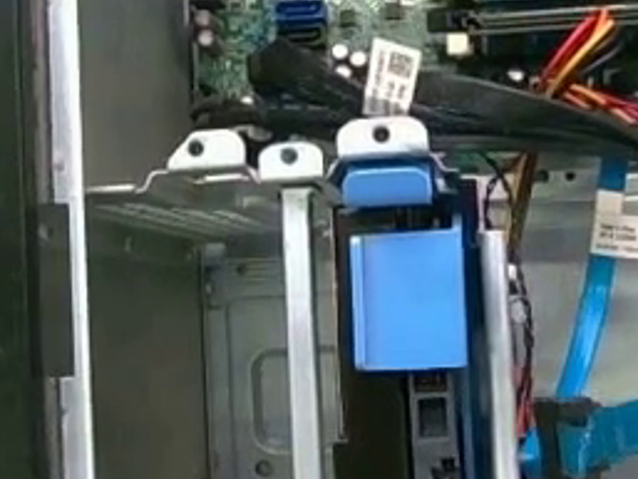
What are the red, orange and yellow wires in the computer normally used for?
They normally carry electrical power to the computer's parts.

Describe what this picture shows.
It shows the inside of an open desktop computer case, with a metal drive cage, blue plastic parts, cables and part of a green circuit board.

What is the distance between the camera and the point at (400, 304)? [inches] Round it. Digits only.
7

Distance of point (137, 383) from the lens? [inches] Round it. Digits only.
11

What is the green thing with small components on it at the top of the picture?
A circuit board

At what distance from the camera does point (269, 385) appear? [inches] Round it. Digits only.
14

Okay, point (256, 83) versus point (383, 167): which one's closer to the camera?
point (383, 167)

